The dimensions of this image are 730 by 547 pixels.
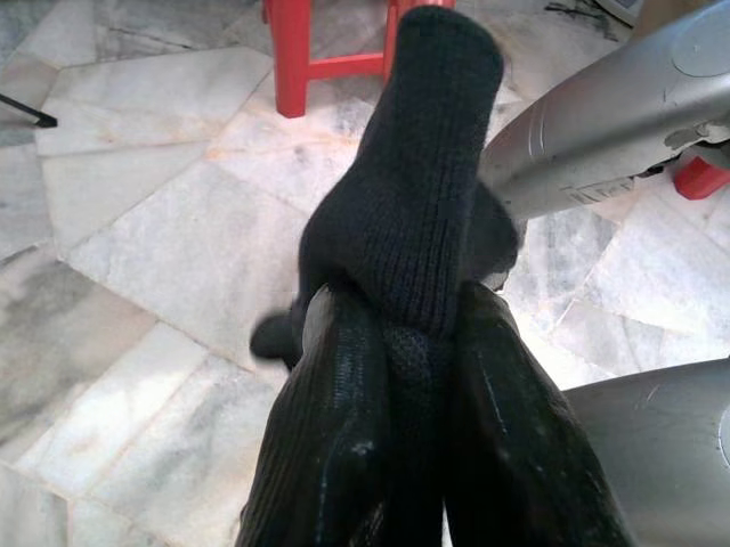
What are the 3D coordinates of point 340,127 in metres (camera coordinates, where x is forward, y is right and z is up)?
(1.034, -0.061, 0.324)

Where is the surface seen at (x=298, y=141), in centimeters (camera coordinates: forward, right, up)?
(100.7, -15.1, 28.3)

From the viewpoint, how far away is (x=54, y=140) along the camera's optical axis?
0.961 metres

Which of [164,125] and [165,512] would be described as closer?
[165,512]

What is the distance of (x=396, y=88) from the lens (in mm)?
78

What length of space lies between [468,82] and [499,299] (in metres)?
0.036

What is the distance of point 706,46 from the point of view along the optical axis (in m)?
0.261

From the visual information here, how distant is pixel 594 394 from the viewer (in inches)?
10.13

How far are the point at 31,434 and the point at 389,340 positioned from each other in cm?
92.3

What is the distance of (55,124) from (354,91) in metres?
0.646

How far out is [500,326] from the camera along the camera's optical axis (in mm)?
69

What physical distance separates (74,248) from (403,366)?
991 millimetres

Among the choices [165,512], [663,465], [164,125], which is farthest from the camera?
[164,125]

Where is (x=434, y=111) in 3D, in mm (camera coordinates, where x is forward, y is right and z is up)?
(75, 11, 26)

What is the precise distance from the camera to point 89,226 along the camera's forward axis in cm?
89.9

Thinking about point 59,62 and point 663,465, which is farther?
point 59,62

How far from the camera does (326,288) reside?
0.276ft

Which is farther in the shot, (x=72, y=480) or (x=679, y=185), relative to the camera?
(x=679, y=185)

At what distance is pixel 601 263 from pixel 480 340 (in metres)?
0.981

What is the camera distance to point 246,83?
1051 millimetres

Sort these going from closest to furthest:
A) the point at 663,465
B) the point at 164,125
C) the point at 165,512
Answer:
the point at 663,465 < the point at 165,512 < the point at 164,125

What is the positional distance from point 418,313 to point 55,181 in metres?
1.084

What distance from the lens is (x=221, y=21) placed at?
1115 mm
